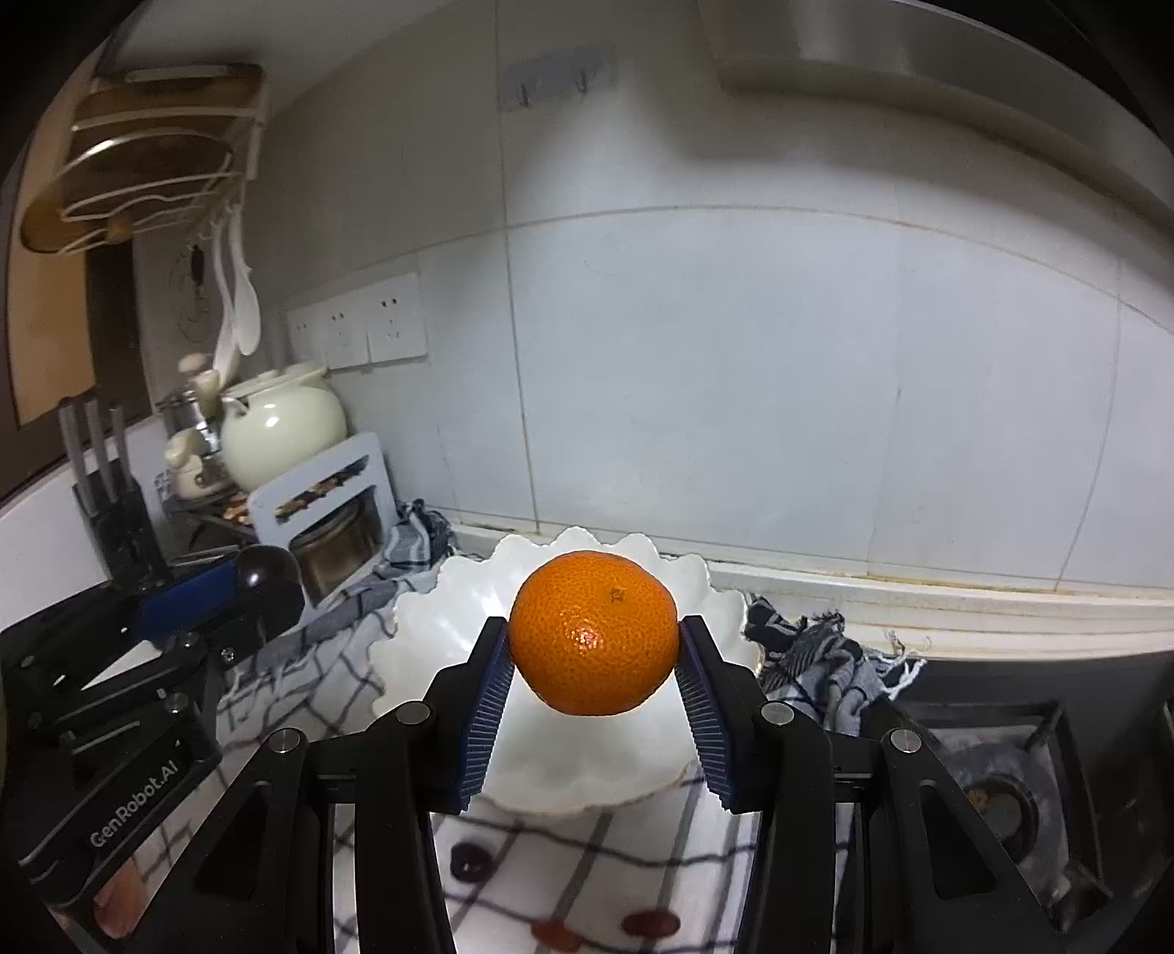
How far does the mandarin lie from the point of view of this shot? No need to be exact.
The camera sees the mandarin at a depth of 11 cm.
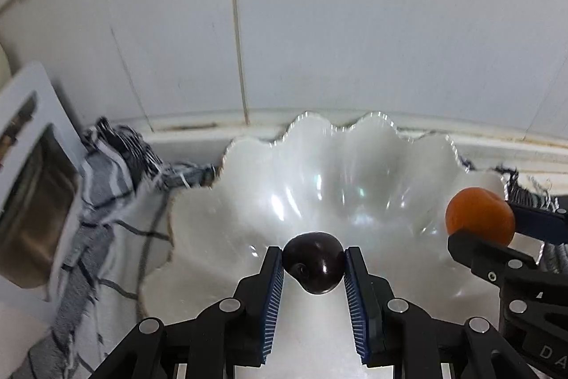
How far does the dark cherry lie from the point of view of this shot? No need to be exact.
The camera sees the dark cherry at a depth of 11 cm.
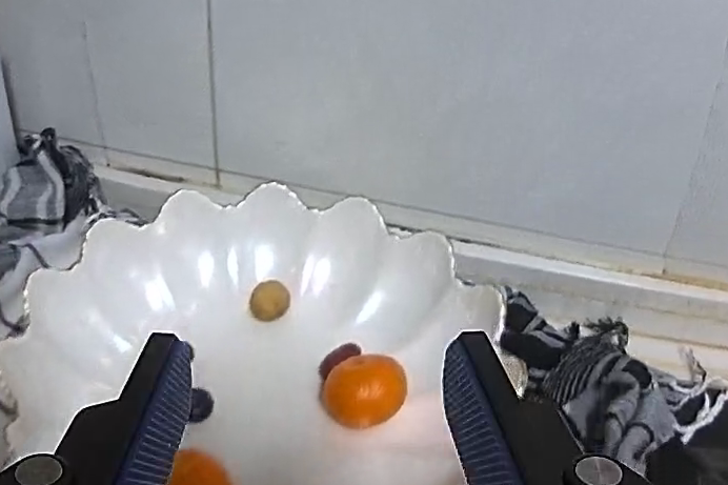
How far does the orange located at 362,391 lie from the point of view of this shot? No need to be exact.
The camera sees the orange located at 362,391 at a depth of 34 cm.
